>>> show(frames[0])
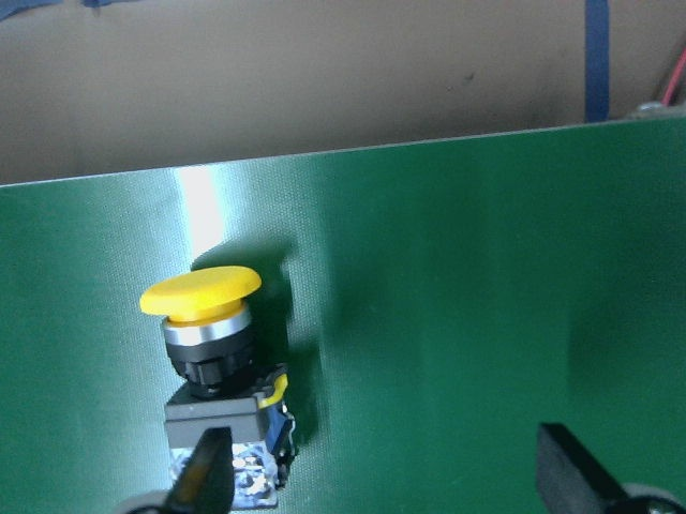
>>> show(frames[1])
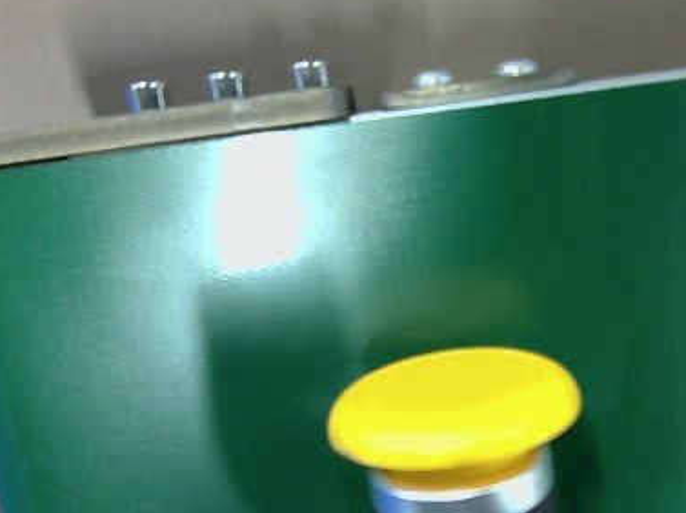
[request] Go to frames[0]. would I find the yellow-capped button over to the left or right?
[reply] Left.
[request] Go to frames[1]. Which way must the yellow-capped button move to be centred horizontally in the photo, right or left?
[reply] Left.
